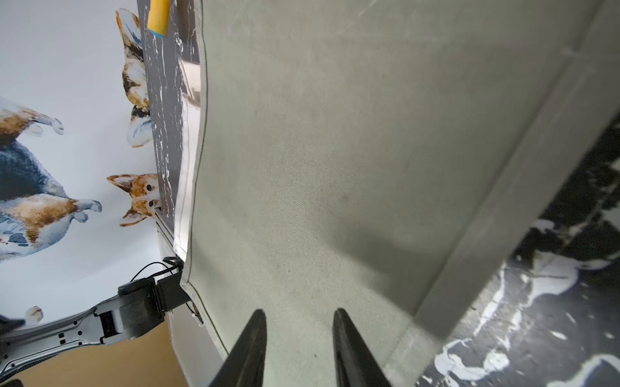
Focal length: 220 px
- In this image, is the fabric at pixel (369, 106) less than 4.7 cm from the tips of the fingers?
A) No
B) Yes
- A)
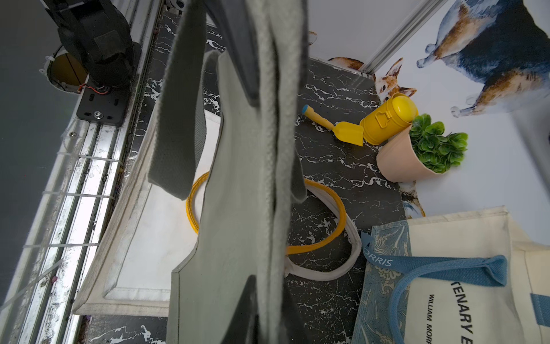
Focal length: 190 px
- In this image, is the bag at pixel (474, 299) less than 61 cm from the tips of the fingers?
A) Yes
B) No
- A)
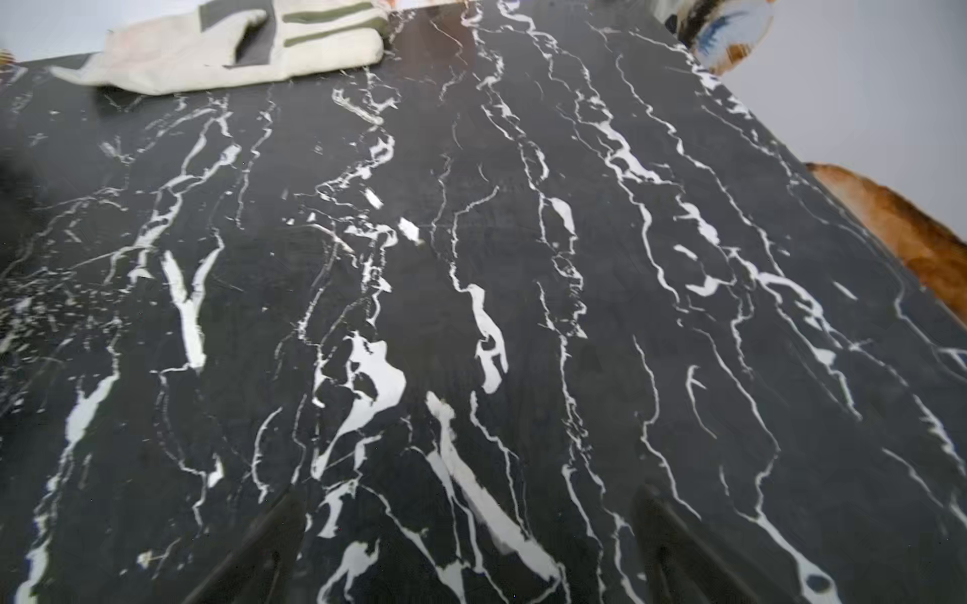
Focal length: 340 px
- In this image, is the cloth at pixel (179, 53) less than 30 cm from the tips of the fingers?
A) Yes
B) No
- B)
